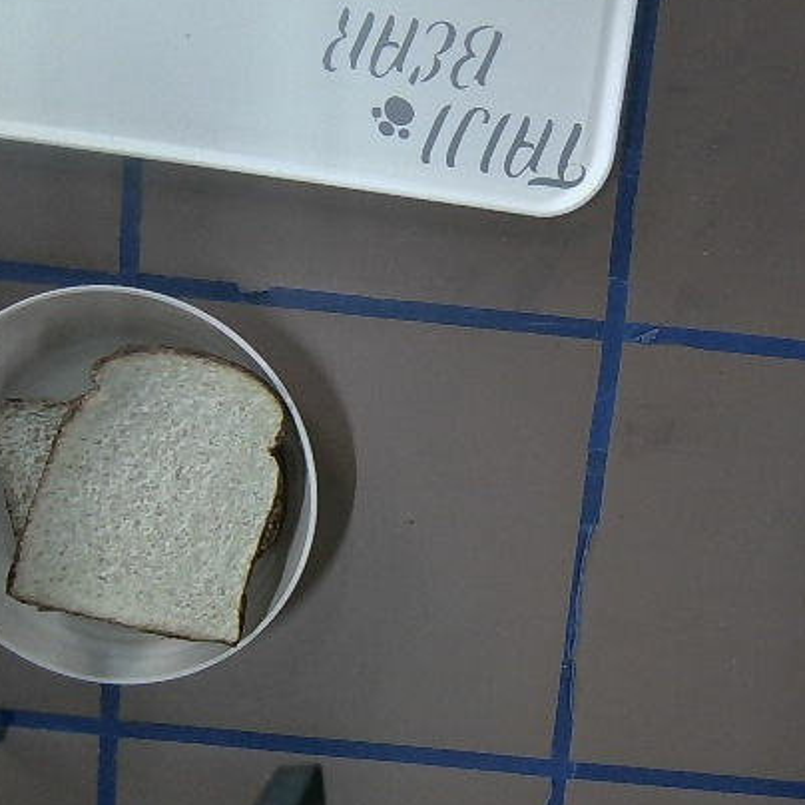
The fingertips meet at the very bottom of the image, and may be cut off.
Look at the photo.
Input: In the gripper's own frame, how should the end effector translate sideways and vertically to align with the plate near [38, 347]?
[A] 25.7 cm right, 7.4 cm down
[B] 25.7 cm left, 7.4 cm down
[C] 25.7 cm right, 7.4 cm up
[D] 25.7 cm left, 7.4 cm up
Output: D
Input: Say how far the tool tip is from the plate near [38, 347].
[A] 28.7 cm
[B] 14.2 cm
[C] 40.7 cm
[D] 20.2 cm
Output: C
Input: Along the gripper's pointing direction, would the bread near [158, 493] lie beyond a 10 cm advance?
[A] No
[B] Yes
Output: B
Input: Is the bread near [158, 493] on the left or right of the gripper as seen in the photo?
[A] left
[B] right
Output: A
